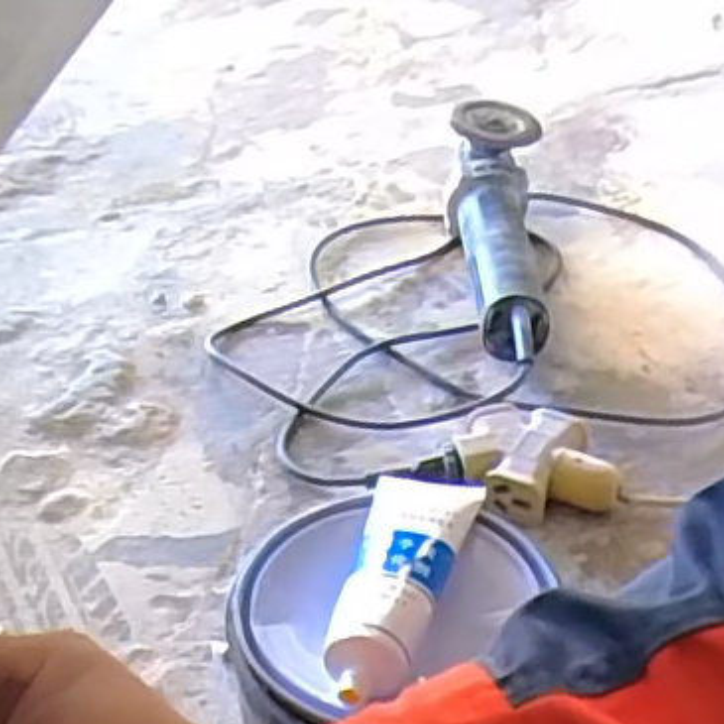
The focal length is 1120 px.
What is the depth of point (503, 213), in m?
0.95
